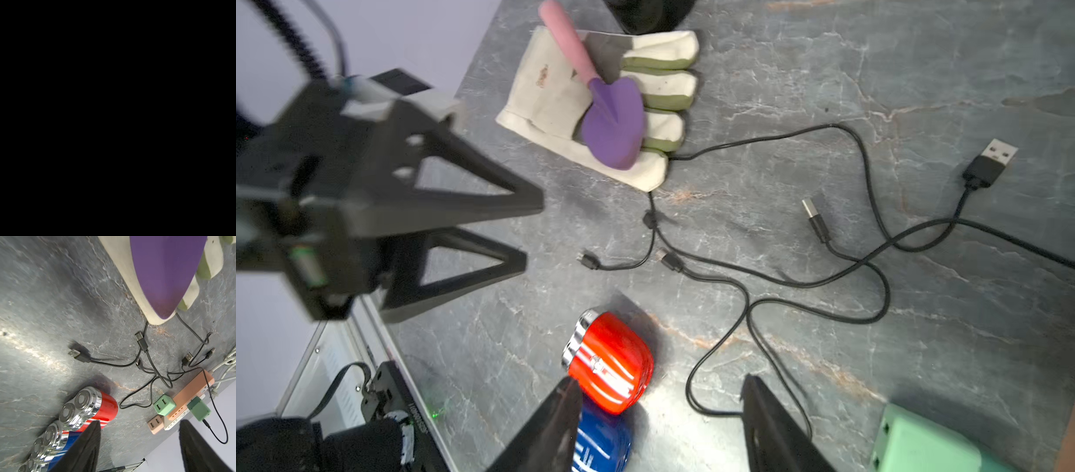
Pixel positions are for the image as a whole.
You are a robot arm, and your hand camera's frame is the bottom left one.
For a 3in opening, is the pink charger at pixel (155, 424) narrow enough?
yep
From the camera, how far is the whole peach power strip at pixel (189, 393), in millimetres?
approx. 353mm
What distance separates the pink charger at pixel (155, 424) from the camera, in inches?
approx. 14.6in
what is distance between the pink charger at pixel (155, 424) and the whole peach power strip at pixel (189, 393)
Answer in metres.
approx. 0.124m
